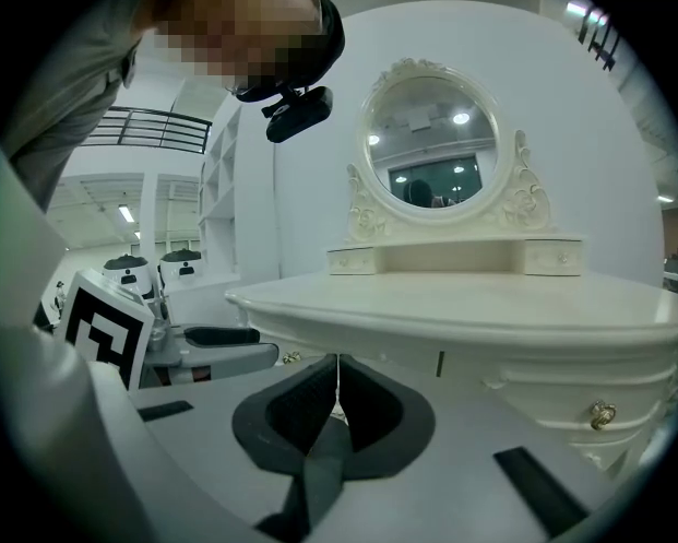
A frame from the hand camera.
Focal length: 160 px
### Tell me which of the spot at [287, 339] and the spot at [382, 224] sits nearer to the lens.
the spot at [287, 339]

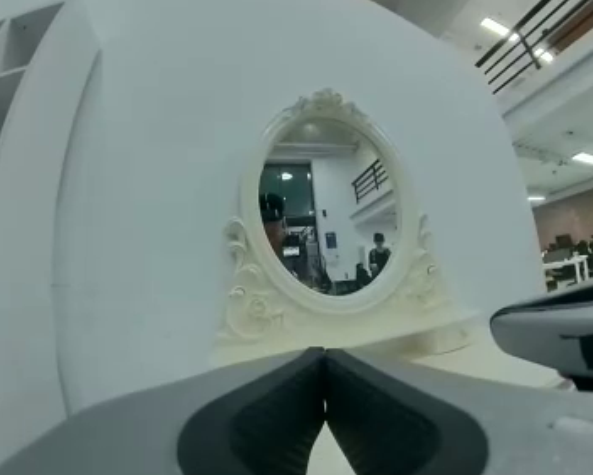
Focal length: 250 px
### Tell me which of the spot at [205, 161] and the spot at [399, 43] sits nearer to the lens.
the spot at [205, 161]

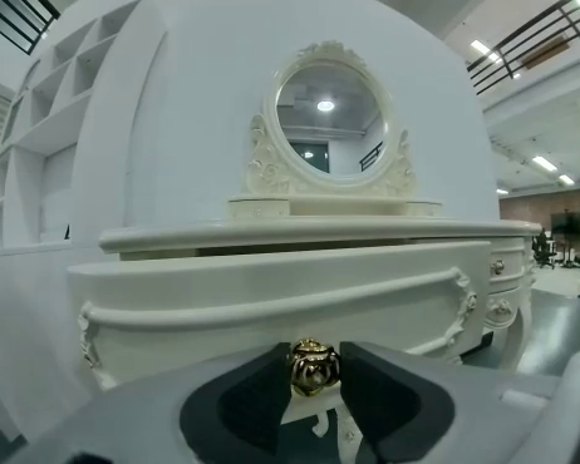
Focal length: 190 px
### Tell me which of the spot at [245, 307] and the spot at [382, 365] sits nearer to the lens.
the spot at [382, 365]

